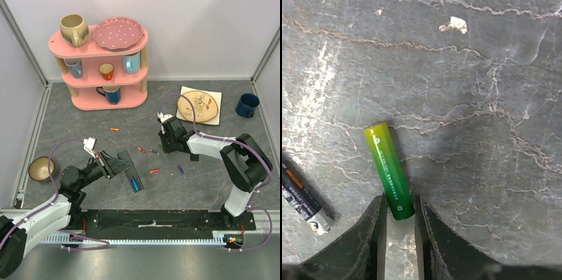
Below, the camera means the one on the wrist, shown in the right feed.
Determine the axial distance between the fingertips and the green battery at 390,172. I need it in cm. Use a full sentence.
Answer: The remaining forward travel before the fingers are even with the green battery at 390,172 is 0.7 centimetres.
